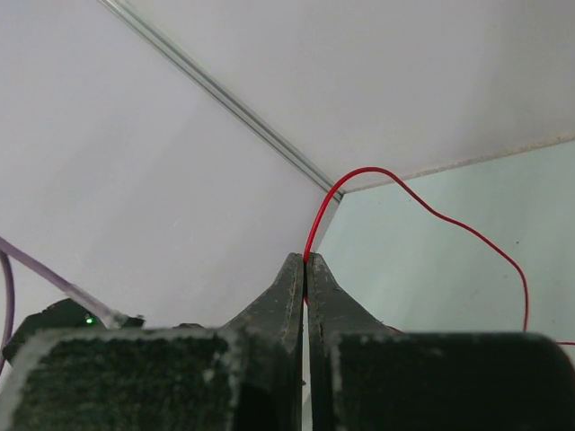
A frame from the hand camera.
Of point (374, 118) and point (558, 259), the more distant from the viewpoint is point (374, 118).
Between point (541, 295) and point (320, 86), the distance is 55.5 cm.
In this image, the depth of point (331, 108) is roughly 84.2 cm.
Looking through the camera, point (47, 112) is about 78.8 cm away.
